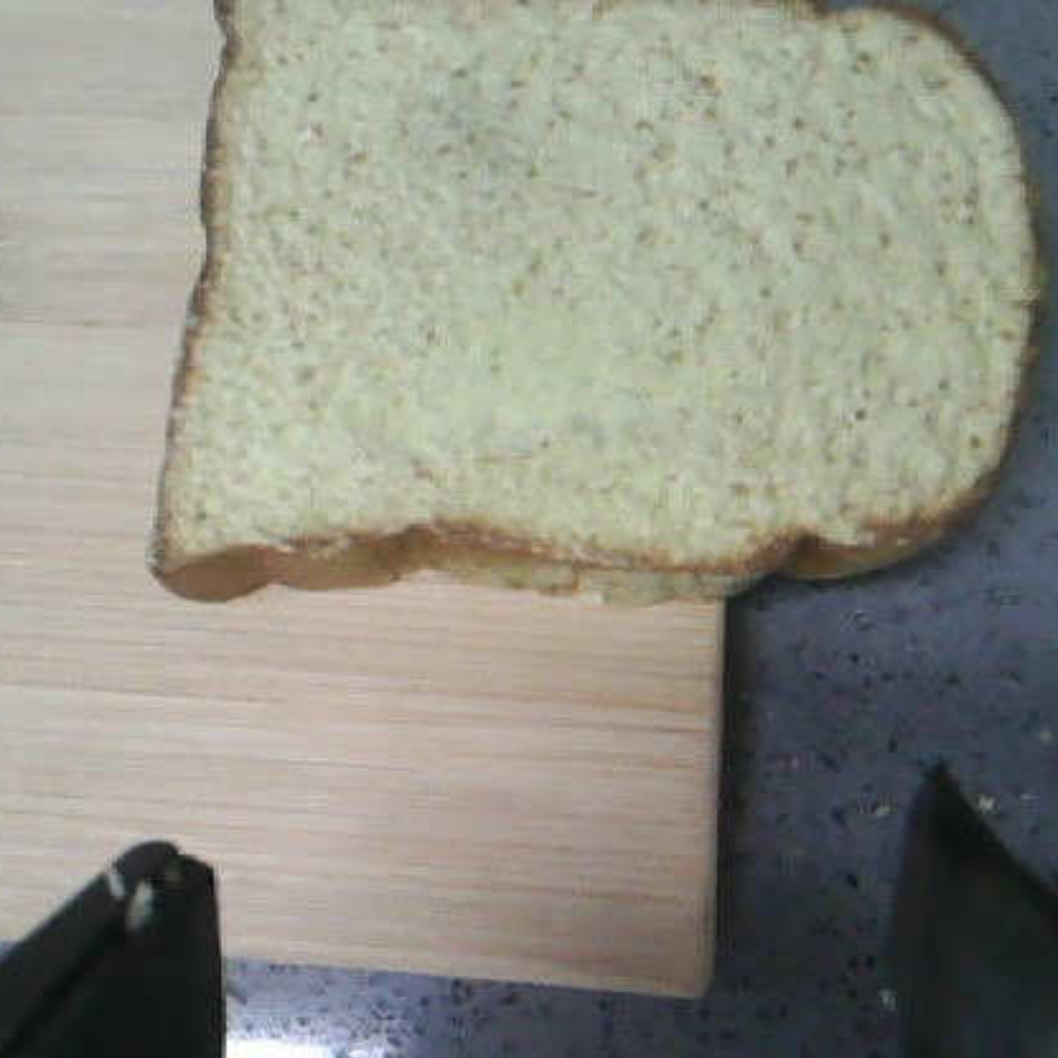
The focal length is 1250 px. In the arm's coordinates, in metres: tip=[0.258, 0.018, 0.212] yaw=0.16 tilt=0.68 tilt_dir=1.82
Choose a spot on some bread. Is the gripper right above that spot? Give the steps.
Bread: pixel (629, 298)
Where the gripper would land: (591, 954)
Gap right in the picture ≈ 0.009 m
Gap up in the picture ≈ 0.102 m
Picture right, in the arm's axes = (cos(yaw), sin(yaw)) = (cos(0.16), sin(0.16)) = (0.987, 0.159)
Picture up, in the arm's axes = (-sin(yaw), cos(yaw)) = (-0.159, 0.987)
Move = gap right × picture right + gap up × picture up = 0.009 × (0.987, 0.159) + 0.102 × (-0.159, 0.987) = (-0.007, 0.102) m
Target = tip + move = (0.258, 0.018) + (-0.007, 0.102) = (0.251, 0.120) m
Length of the move = √((-0.007)² + 0.102²) = 0.102 m
Lined up (within 0.02 m)? 0.102 ≥ 0.02, so no
